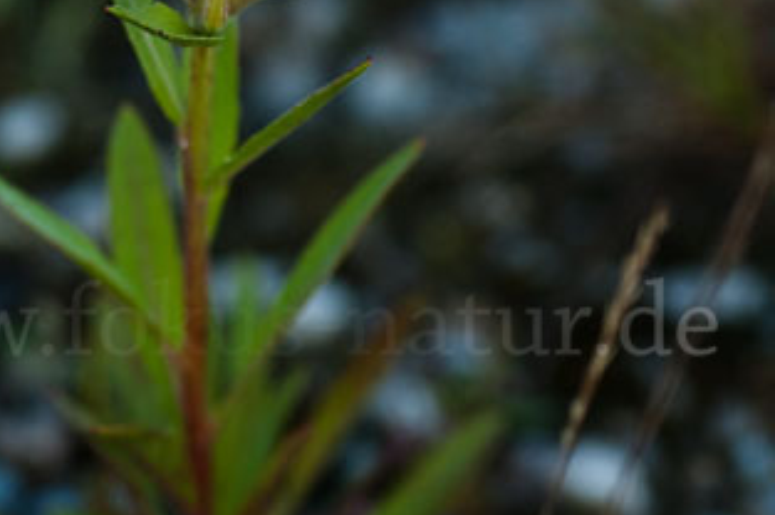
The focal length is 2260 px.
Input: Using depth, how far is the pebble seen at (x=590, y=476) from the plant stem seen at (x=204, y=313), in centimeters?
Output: about 20.1 cm
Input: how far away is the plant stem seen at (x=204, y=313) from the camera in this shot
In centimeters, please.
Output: about 53.8 cm
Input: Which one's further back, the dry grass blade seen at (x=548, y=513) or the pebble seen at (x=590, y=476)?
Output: the pebble
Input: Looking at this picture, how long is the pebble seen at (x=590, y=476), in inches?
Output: about 1.7 in
